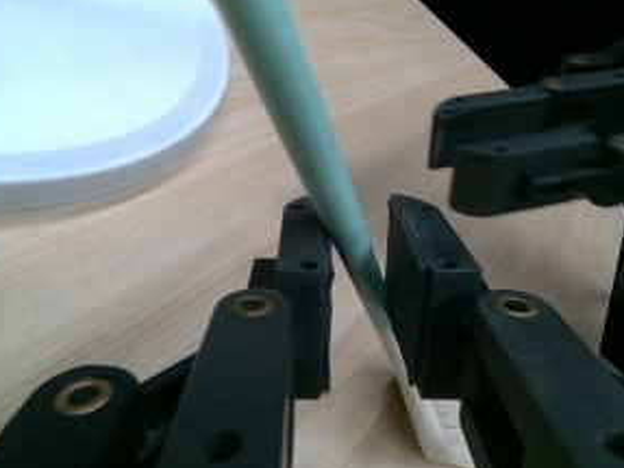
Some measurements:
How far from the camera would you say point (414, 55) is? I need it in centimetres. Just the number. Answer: 36.9
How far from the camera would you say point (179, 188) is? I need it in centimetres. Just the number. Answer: 17.5
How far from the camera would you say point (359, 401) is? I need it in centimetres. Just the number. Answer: 16.0
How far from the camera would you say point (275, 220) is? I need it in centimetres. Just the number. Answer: 19.0
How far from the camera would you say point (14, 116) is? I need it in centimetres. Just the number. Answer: 14.6
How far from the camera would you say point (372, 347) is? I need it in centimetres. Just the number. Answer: 17.6
